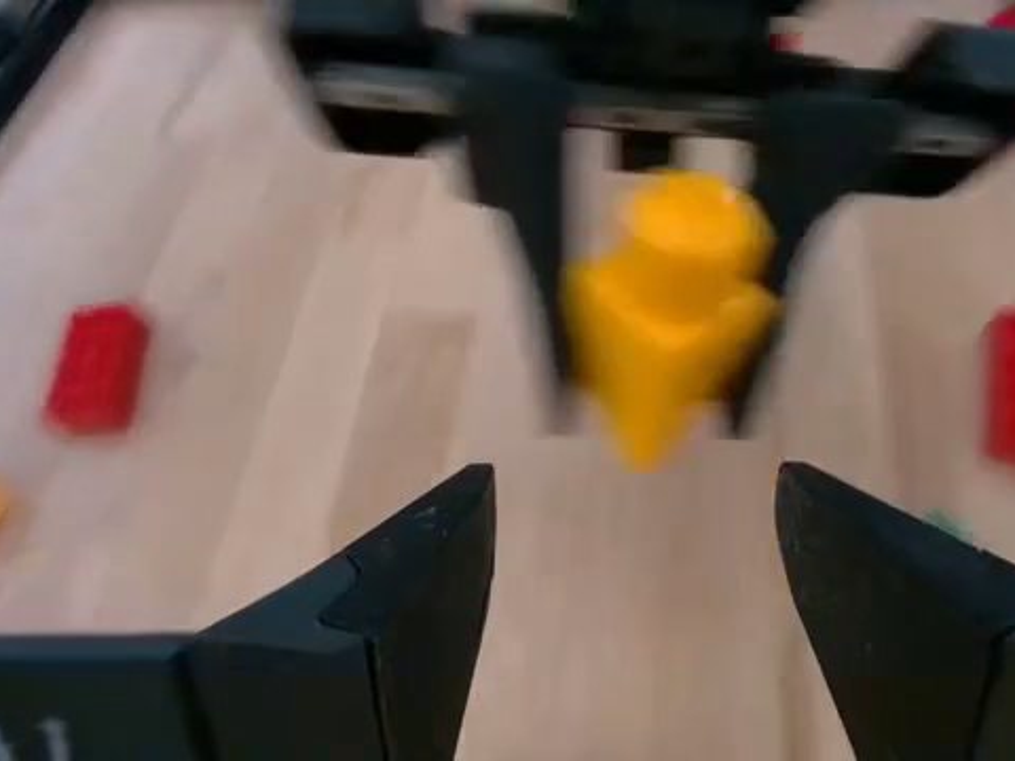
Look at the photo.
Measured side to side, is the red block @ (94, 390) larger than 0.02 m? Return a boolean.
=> true
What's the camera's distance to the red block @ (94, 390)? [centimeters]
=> 31.7 cm
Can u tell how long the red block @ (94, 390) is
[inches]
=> 2.6 in
